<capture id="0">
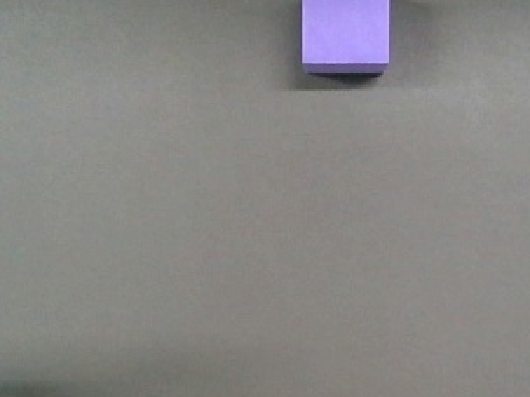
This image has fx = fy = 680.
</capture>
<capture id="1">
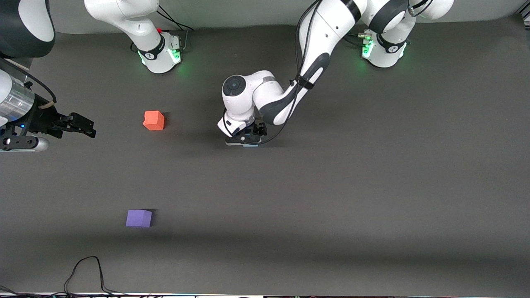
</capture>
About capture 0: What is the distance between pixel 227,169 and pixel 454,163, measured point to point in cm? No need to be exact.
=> 18
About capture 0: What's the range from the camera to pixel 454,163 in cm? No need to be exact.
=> 54
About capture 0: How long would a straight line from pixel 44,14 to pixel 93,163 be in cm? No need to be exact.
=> 12
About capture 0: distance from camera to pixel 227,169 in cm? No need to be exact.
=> 56
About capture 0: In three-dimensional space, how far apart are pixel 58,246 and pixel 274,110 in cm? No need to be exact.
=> 21
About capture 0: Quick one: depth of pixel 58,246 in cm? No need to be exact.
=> 58
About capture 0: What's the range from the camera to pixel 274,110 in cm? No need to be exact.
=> 55
